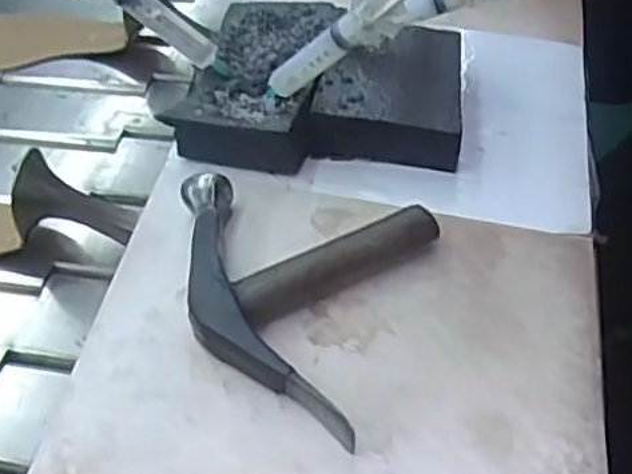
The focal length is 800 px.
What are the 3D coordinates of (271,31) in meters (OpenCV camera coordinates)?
(-0.029, -0.135, 0.517)

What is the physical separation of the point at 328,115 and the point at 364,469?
0.198 metres

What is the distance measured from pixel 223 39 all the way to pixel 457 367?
0.262 meters

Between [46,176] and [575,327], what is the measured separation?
31.7 centimetres

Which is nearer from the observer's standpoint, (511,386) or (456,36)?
(511,386)

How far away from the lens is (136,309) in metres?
0.417

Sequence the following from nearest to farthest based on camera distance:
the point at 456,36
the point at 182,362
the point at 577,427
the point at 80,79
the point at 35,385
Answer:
the point at 577,427 → the point at 182,362 → the point at 35,385 → the point at 456,36 → the point at 80,79

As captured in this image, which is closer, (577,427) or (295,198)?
(577,427)

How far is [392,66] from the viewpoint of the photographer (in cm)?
47.6

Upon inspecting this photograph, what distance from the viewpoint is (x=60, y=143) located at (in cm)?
59.1

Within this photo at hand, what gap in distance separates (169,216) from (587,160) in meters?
0.244

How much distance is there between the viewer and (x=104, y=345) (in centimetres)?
40.7

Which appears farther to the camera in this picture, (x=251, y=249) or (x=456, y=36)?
(x=456, y=36)

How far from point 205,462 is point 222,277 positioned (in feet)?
0.290

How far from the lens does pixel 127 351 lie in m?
0.403

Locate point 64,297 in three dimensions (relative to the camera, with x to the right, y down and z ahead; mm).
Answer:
(-159, 38, 511)

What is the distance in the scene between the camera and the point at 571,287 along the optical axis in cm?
40.5

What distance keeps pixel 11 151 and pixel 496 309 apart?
376mm

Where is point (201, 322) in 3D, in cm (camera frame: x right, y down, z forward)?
(-5.5, 4.1, 38.5)

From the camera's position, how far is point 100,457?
1.198ft

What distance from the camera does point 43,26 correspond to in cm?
70.2

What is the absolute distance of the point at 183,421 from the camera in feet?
1.227

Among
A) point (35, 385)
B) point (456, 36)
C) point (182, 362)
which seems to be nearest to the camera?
point (182, 362)
